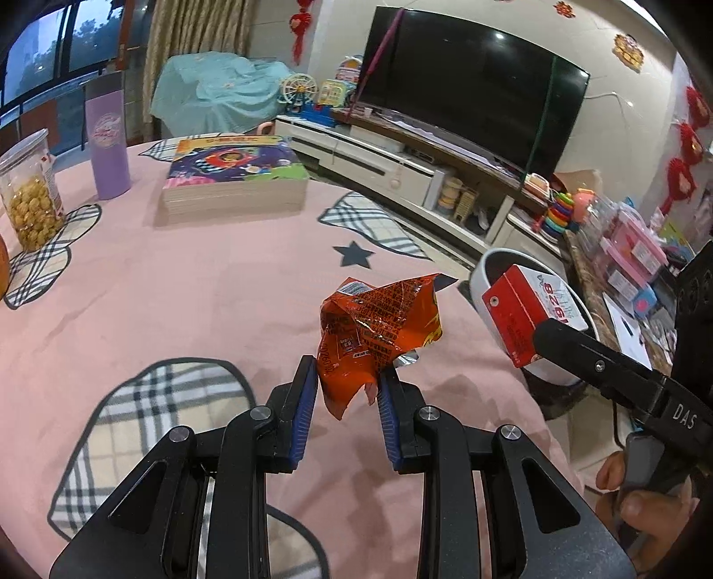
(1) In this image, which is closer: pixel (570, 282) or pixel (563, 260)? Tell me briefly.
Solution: Pixel (570, 282) is closer to the camera.
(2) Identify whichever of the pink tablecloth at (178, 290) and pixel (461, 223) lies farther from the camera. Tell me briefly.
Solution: Pixel (461, 223) is further away.
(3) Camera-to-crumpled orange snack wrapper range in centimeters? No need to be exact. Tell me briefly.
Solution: Estimated at 10 cm.
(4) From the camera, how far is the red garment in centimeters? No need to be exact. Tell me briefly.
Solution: There isn't a red garment in this view.
